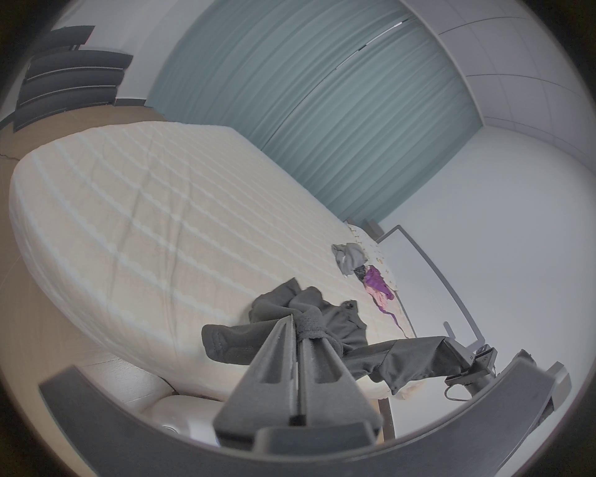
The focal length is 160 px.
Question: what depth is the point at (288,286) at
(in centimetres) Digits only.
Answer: 40.9

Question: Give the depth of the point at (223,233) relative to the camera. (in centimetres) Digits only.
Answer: 38.8

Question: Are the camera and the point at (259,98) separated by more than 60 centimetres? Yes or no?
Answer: yes

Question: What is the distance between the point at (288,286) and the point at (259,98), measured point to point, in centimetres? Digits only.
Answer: 173.3

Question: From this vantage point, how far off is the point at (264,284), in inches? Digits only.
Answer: 15.1

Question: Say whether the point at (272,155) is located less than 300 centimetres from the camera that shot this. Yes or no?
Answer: yes

